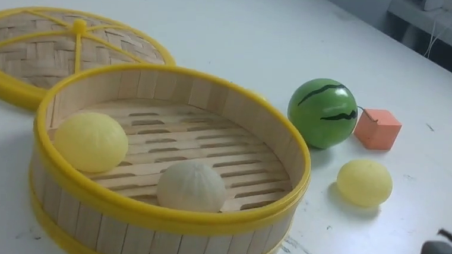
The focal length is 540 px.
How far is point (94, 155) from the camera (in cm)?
39.1
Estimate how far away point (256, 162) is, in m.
0.484
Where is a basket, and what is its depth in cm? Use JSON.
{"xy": [189, 116], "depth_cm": 51.5}
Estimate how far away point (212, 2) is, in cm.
92.2
